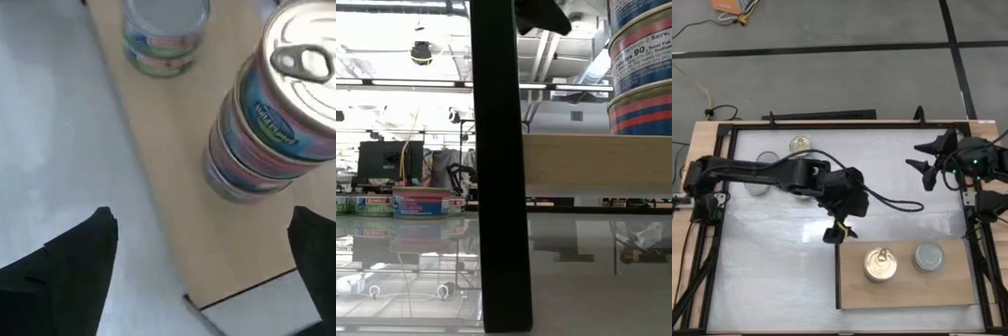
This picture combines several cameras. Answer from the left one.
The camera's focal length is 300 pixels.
### Do I correct left or right to get aligned with the gold pull-tab lid near (x=330, y=69)?
right

### Estimate how much forward motion is left before the fingertips draw even with the silver-lidded tin near (x=164, y=29). A rough figure will do.
about 20 cm

### What's the approach-axis offset to the gold pull-tab lid near (x=330, y=69) from the fingertips? A rough figure will do.
about 6 cm

### If I wanted my jaws lined up with the silver-lidded tin near (x=164, y=29), how far would I slide sideways? A rough figure will do.
2 cm left

### up or down, tool frame, gripper line to the gold pull-tab lid near (x=330, y=69), how far
A rough figure will do.
5 cm up

